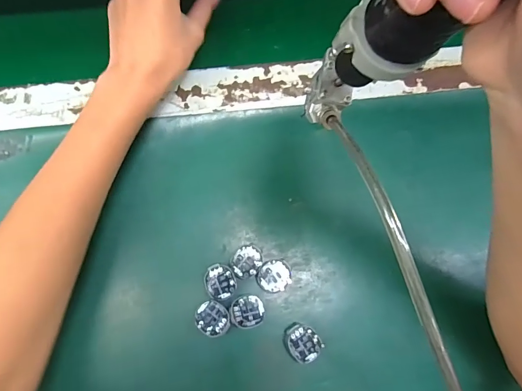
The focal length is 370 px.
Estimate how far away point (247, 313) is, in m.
0.292
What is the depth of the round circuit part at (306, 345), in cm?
29.3
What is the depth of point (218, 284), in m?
0.297
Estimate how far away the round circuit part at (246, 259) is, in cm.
30.4
